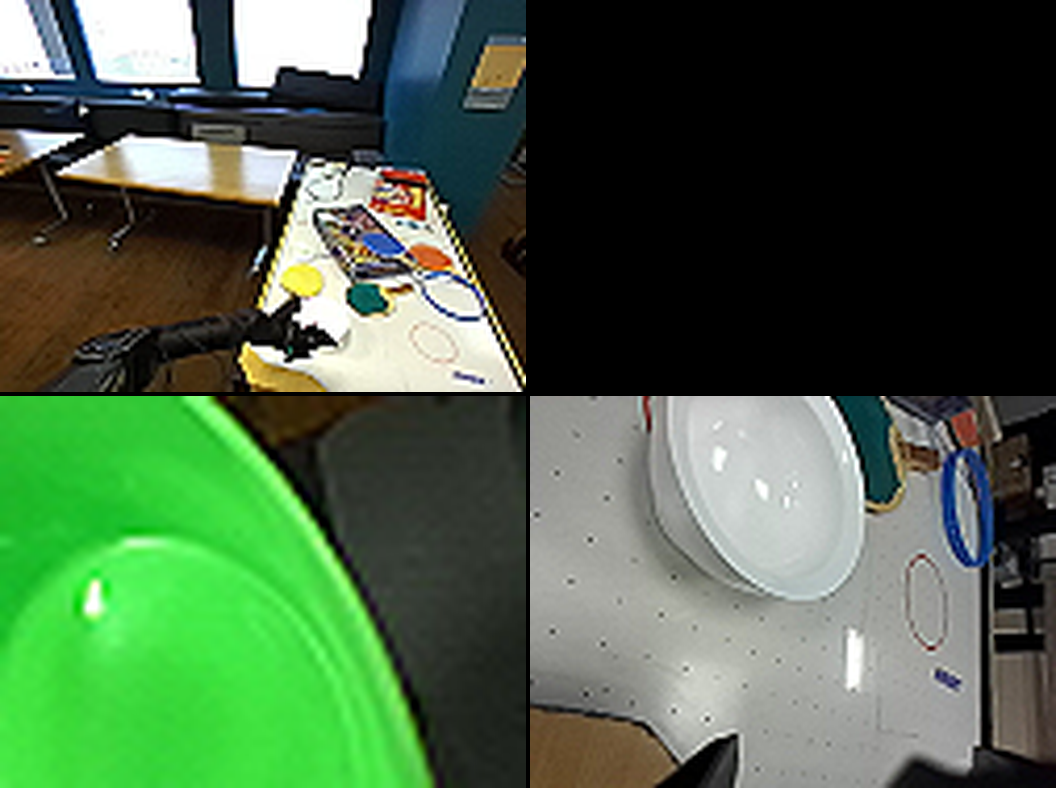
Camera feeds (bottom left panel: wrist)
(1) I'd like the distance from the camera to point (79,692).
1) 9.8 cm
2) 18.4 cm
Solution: 2
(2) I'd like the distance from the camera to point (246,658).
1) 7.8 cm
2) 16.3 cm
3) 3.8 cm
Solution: 2
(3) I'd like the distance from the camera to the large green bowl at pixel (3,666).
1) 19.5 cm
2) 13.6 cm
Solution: 1
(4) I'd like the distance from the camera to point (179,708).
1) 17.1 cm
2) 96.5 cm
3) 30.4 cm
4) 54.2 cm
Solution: 1
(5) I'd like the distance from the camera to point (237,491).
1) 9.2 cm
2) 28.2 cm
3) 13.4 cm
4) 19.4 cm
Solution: 3
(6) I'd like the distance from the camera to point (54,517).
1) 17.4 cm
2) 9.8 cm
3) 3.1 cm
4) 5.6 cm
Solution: 1
